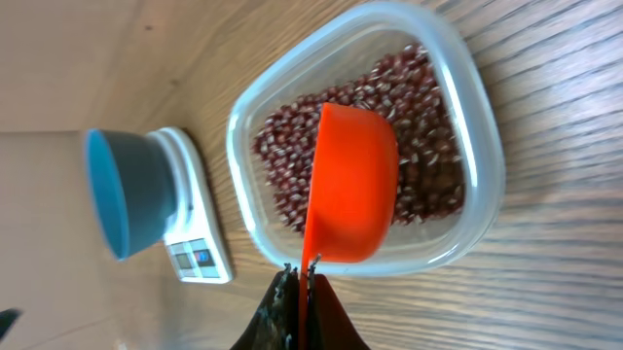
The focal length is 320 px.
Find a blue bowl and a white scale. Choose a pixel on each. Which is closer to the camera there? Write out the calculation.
Blue bowl: at (128, 169), depth: about 33.9 cm
White scale: at (193, 241), depth: about 42.1 cm
Comparison: 33.9 < 42.1
Closer: blue bowl
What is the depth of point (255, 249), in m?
0.354
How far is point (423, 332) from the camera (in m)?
0.217
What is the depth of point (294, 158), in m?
0.209
